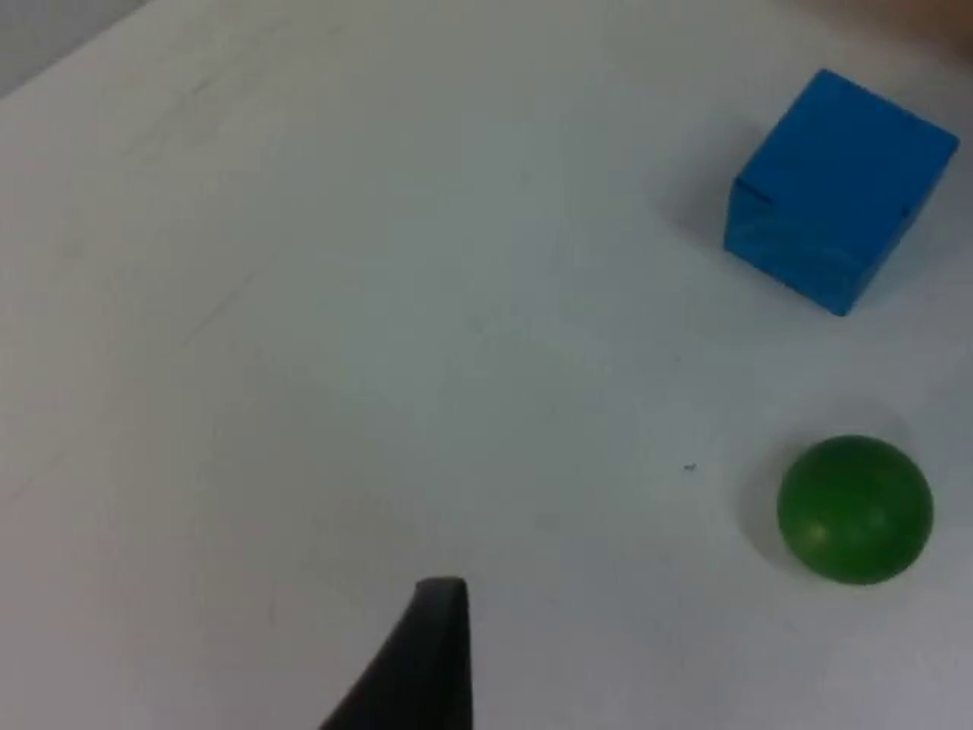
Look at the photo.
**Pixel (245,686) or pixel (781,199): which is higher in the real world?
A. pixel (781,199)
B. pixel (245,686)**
A

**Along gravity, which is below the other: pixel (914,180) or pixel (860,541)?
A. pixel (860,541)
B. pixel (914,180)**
A

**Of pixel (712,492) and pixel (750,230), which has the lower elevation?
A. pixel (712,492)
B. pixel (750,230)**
A

